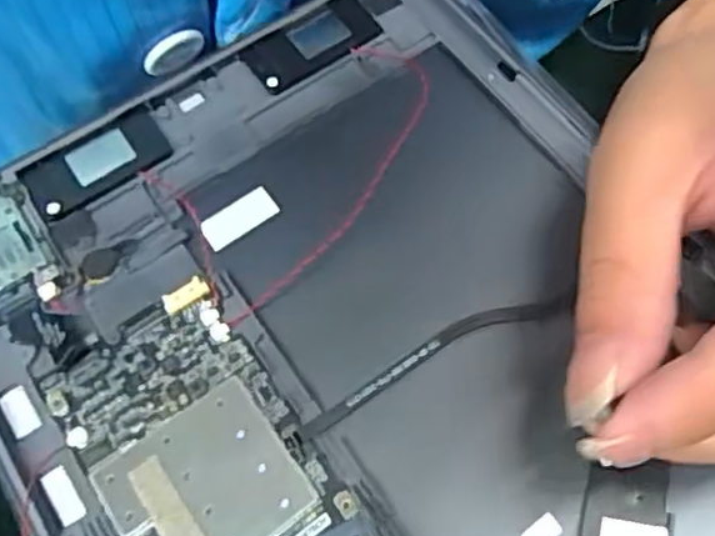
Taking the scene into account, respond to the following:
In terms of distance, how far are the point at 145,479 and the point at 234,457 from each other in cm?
2.0

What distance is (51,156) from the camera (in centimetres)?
23.4

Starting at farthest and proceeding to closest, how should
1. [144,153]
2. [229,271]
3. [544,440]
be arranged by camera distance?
[144,153]
[229,271]
[544,440]

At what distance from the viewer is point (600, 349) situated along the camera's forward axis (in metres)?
0.132

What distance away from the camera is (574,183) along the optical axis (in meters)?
0.200

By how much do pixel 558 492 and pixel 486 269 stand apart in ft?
0.265

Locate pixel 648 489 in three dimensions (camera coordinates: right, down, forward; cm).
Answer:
(6.7, 5.1, 16.5)

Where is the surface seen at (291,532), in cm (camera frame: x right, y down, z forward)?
(-1.2, 5.9, 17.9)

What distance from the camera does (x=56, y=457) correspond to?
0.646ft

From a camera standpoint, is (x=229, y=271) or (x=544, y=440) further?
(x=229, y=271)

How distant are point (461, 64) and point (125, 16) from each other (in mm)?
94

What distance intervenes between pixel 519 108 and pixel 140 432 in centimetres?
13.1

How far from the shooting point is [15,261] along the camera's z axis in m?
0.222

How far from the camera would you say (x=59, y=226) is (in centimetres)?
22.5

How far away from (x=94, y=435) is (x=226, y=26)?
0.413ft

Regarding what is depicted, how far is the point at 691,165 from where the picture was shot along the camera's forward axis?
14.1 centimetres

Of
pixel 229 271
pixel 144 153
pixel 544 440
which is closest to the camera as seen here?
pixel 544 440

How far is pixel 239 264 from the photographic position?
0.696 feet

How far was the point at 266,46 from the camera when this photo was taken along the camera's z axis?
0.785 ft

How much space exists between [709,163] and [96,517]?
15.6 cm

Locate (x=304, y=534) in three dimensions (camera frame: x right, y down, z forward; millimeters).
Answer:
(-10, 59, 178)

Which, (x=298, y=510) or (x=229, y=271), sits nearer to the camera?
(x=298, y=510)
